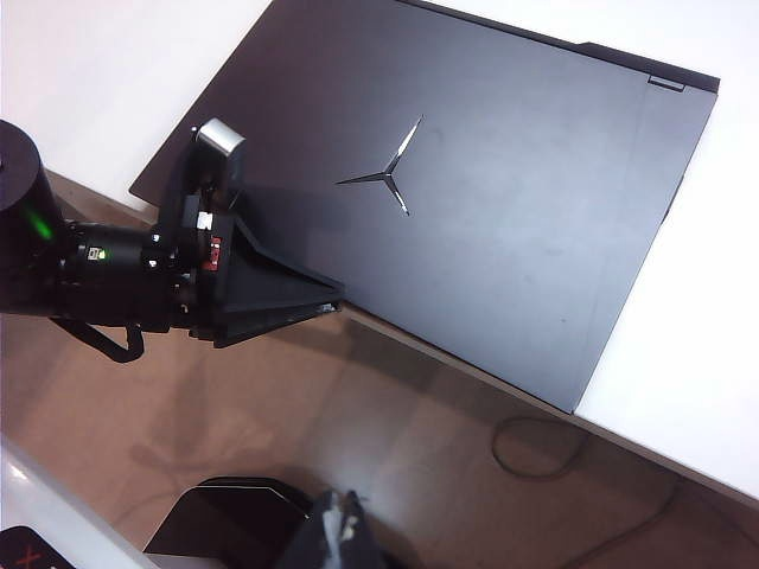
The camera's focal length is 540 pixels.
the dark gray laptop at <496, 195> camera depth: 37 cm.
